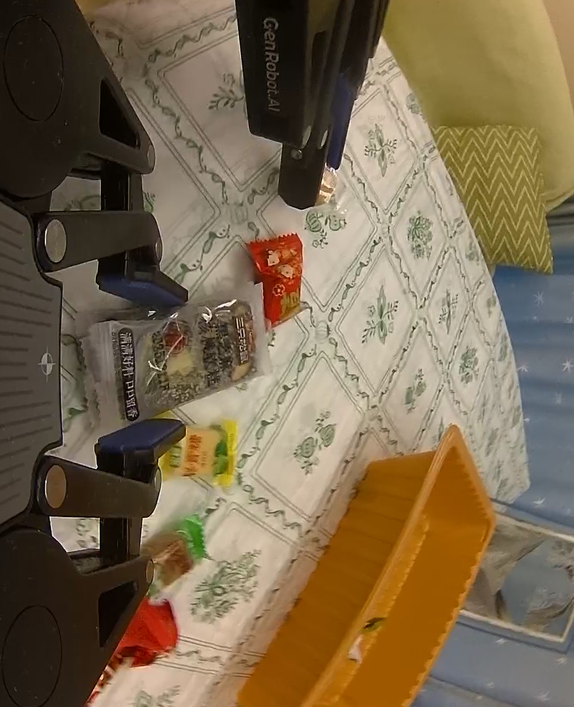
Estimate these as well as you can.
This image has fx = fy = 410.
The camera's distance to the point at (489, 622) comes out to 41.1 cm.
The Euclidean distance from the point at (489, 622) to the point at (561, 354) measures 69.6 cm.
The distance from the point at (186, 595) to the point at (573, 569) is 52.2 cm.
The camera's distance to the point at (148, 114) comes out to 15.5 cm.
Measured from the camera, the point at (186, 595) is 18.8 cm away.
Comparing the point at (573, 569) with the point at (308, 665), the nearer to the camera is the point at (308, 665).
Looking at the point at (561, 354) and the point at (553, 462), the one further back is the point at (561, 354).
